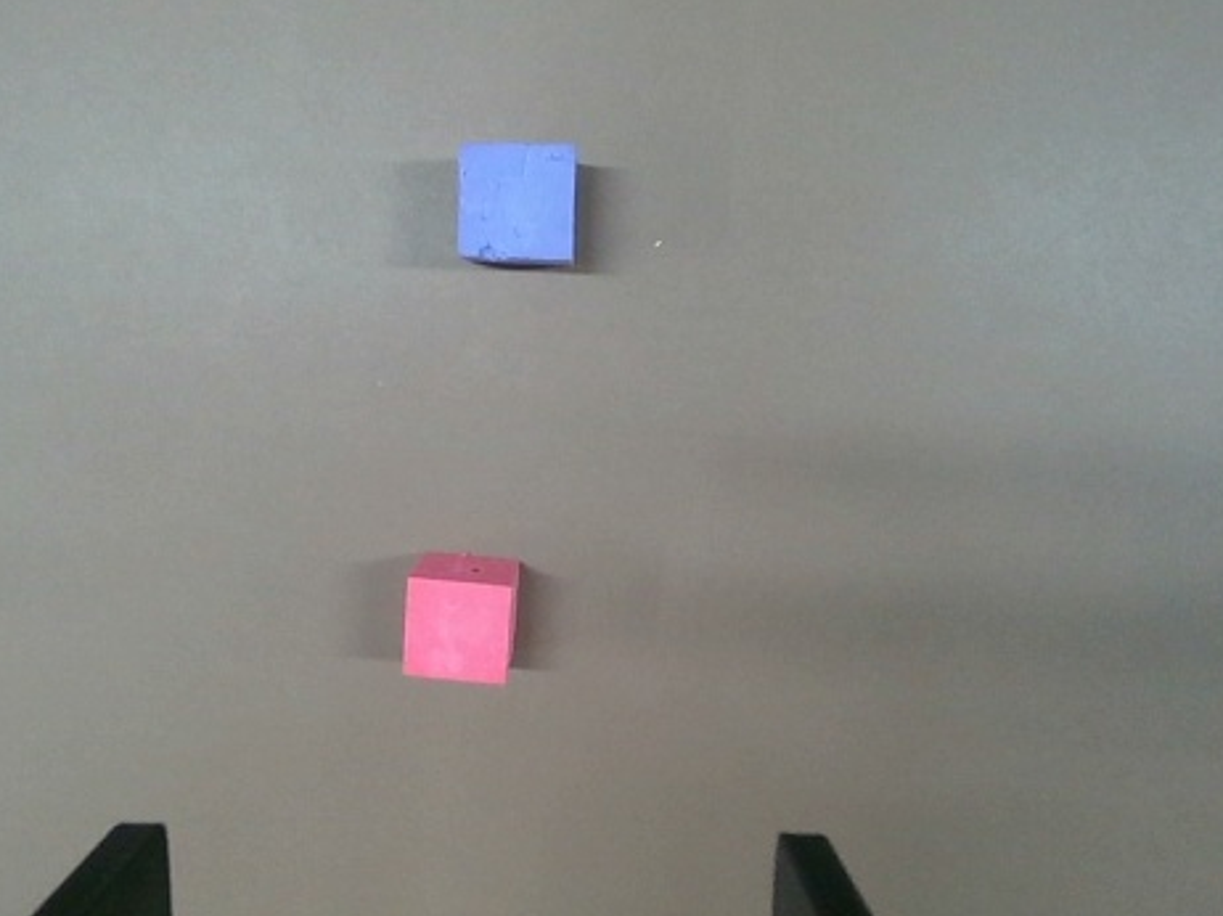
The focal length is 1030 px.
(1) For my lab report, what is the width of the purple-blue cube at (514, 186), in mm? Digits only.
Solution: 61
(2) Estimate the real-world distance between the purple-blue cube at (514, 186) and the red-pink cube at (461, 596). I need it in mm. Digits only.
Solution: 225
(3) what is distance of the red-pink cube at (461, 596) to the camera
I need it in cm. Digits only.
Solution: 58.1
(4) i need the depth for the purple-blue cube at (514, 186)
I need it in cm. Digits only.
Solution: 53.8
